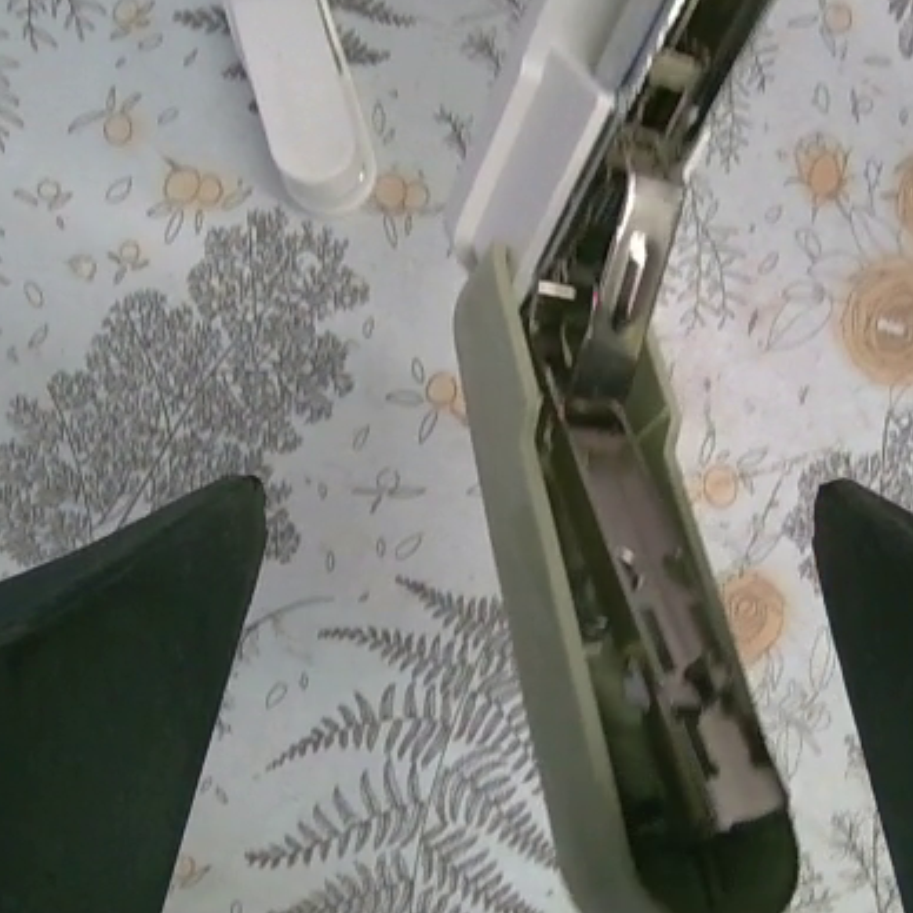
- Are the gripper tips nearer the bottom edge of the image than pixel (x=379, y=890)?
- No.
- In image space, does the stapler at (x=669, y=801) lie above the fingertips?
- No.
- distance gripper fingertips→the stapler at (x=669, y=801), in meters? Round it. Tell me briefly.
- The stapler at (x=669, y=801) lies roughly 0.05 m from the fingertips.
